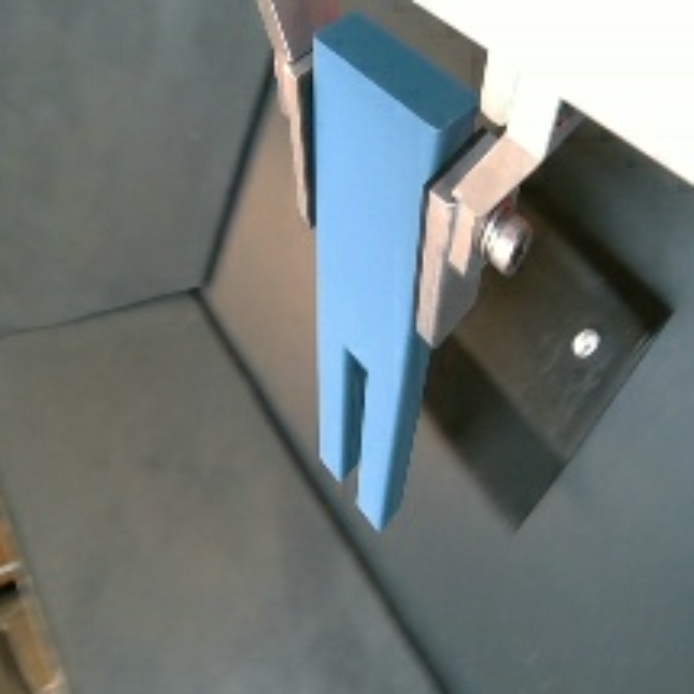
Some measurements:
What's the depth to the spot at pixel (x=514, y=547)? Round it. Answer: Estimated at 29 centimeters.
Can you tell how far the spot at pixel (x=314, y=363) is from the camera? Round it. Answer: Maybe 38 centimeters.
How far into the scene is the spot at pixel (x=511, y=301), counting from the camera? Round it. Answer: The camera is 27 centimeters from the spot at pixel (x=511, y=301).
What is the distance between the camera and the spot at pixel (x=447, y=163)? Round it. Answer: About 11 centimeters.
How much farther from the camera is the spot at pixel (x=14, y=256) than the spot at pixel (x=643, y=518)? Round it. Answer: That's about 20 centimeters.
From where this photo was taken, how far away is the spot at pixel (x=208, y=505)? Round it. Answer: 39 centimeters.
